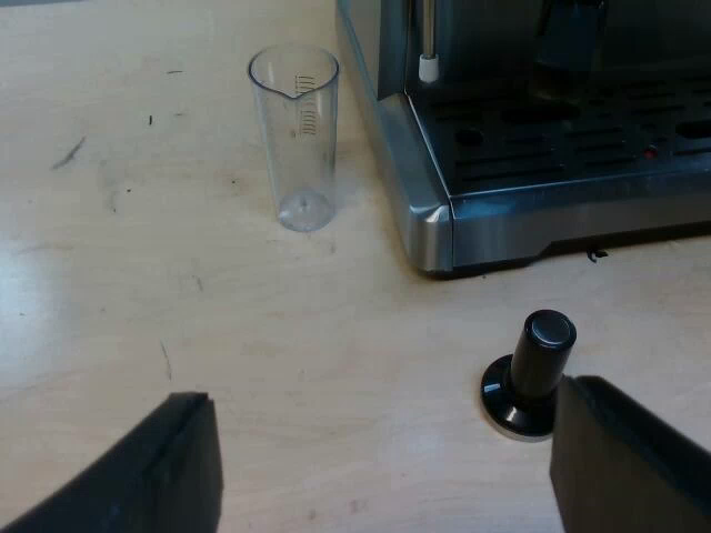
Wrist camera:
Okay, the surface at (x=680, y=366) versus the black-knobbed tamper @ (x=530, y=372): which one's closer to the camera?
black-knobbed tamper @ (x=530, y=372)
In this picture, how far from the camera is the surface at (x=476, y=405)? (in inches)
14.7
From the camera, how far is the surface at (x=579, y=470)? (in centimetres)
10.8
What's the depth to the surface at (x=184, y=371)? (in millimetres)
382
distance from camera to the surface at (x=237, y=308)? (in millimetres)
412
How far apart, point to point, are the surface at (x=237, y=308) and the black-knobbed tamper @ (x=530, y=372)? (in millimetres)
180
